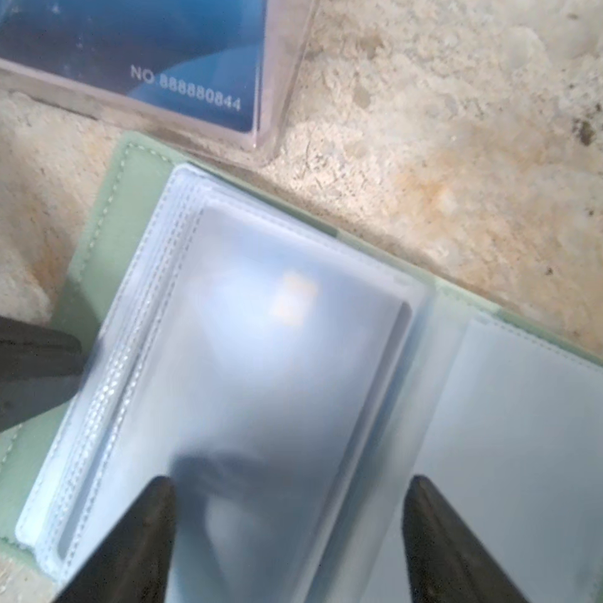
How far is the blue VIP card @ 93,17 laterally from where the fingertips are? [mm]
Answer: left by 39 millimeters
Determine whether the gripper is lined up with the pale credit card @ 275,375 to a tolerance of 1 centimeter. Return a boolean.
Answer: false
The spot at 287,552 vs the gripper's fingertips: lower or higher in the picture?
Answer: lower
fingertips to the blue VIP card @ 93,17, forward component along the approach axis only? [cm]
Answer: about 4.3 centimeters
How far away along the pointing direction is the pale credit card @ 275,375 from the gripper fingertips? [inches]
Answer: about 0.6 inches
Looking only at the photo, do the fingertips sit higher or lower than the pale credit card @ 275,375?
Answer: lower
